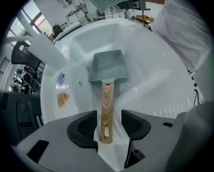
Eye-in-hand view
The camera sees the sloping white basin wall at pixel (151, 66) at a depth of 18.3cm.
In this photo, of the spot at pixel (101, 51) and the spot at pixel (90, 90), the one closer to the camera is the spot at pixel (90, 90).
Looking through the camera, the spot at pixel (90, 95) is about 15.1cm away.
The picture puts the pan at pixel (108, 66) at a depth of 19.3cm.
The spot at pixel (95, 41) appears at a camera distance of 25.0cm.
Looking at the spot at pixel (73, 99) and the spot at pixel (96, 69), what sits nearer the lens is the spot at pixel (73, 99).
